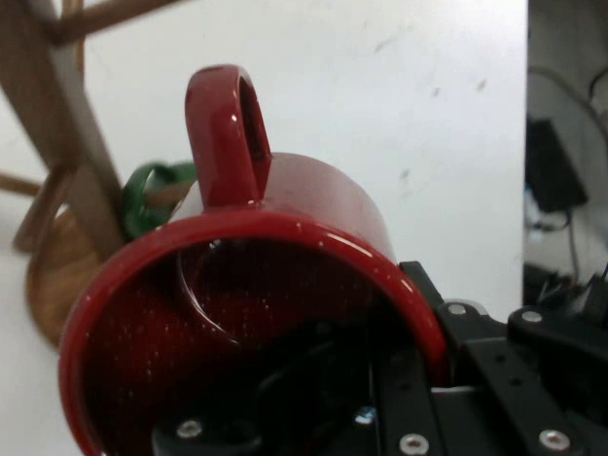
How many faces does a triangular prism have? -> Five faces
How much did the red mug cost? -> Can't tell from the photo
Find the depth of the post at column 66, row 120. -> 23.1 centimeters.
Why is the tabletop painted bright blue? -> The tabletop isn't blue; it is white with a few dark marks.
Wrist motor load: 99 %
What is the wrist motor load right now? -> The wrist motor load is 99 %.
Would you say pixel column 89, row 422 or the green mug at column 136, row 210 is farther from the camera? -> The green mug at column 136, row 210.
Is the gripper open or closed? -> Partly open, around the mug's wall
